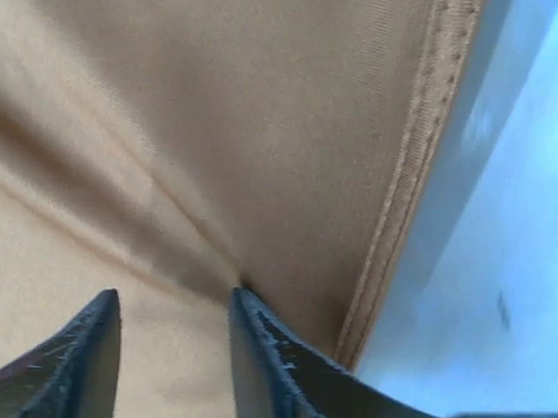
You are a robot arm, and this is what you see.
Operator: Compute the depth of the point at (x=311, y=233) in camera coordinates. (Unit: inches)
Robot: 5.4
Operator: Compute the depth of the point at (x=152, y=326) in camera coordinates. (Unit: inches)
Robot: 6.4
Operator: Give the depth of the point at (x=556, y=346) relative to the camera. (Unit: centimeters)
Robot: 12.2
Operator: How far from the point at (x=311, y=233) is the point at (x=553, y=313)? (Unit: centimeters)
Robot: 5.2
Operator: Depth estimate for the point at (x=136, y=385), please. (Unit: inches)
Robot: 6.7
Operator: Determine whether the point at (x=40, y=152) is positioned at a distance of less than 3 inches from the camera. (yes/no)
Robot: no
